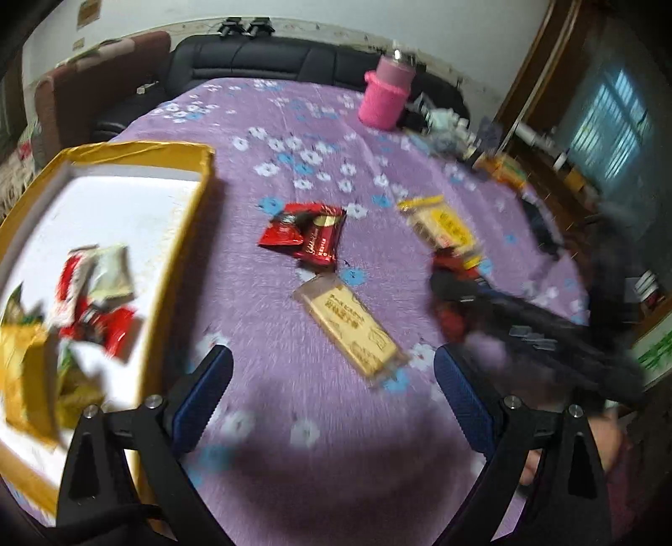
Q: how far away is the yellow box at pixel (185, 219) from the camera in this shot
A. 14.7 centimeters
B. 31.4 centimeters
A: A
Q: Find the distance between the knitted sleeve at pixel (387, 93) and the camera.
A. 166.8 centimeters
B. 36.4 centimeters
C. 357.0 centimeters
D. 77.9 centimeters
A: B
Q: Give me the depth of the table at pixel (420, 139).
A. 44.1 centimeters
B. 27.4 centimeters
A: A
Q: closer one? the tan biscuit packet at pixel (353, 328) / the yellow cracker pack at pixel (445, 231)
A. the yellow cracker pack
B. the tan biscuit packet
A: B
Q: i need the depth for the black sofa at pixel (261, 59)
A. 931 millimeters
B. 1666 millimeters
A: A
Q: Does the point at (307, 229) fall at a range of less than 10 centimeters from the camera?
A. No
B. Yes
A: A
